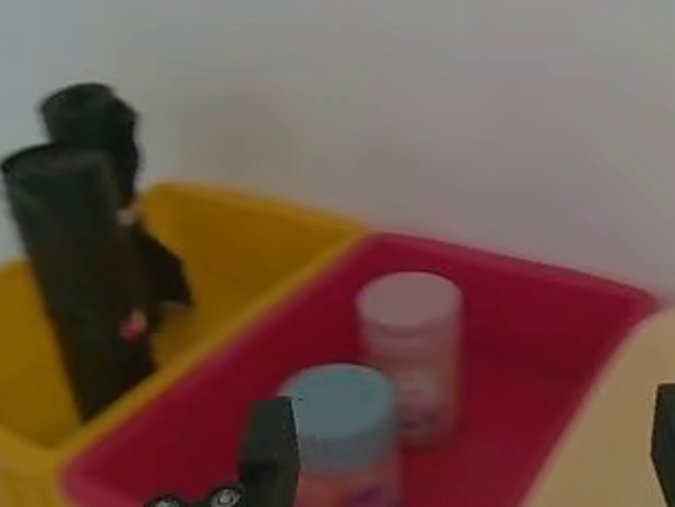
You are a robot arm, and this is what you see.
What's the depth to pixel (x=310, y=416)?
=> About 352mm.
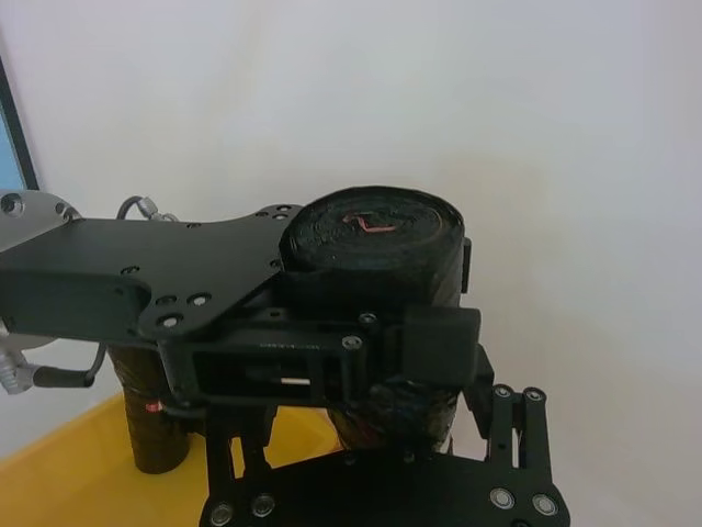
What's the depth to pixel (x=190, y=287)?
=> About 115mm.
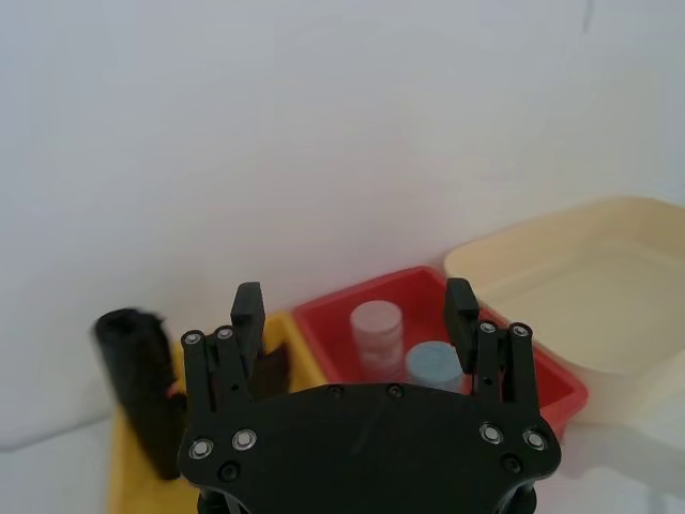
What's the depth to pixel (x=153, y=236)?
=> About 382mm.
